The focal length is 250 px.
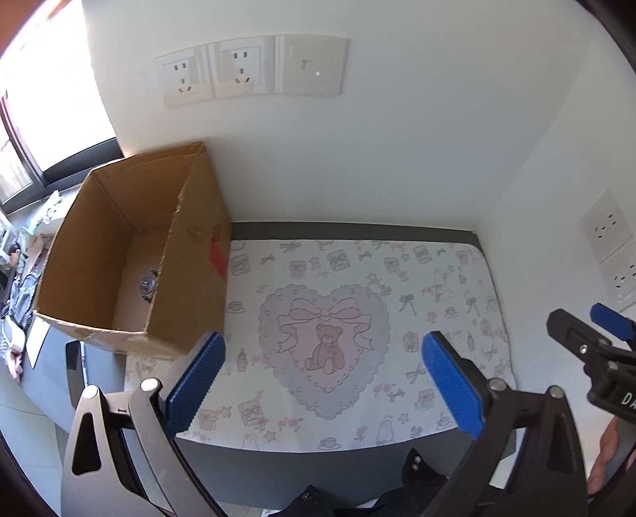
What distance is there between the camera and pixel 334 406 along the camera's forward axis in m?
0.350

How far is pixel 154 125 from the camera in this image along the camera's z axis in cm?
27.3

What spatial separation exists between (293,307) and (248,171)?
252 millimetres

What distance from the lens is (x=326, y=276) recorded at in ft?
1.510

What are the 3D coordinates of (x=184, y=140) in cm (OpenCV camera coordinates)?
(-22.2, -20.8, 31.2)

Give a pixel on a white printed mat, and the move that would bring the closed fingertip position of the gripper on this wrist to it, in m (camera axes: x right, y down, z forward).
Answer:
[398, 286], offset (0.148, 0.000, 0.330)

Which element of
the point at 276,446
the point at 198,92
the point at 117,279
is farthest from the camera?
the point at 117,279

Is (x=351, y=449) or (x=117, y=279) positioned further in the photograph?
(x=117, y=279)

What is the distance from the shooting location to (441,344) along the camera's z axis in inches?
3.62

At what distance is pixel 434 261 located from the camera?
1.616ft

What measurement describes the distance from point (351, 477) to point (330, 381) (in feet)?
0.592

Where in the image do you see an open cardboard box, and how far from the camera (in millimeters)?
(187, 254), 272 millimeters

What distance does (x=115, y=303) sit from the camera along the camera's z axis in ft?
1.263

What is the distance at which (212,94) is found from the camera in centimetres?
25.2

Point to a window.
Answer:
(36,119)

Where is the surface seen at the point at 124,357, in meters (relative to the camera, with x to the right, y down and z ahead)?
(-0.385, 0.173, 0.340)

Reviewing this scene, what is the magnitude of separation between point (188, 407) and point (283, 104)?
0.355m

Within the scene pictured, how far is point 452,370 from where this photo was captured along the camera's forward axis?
0.078 meters

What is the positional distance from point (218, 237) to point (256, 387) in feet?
0.860

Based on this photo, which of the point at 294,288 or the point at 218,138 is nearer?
the point at 218,138
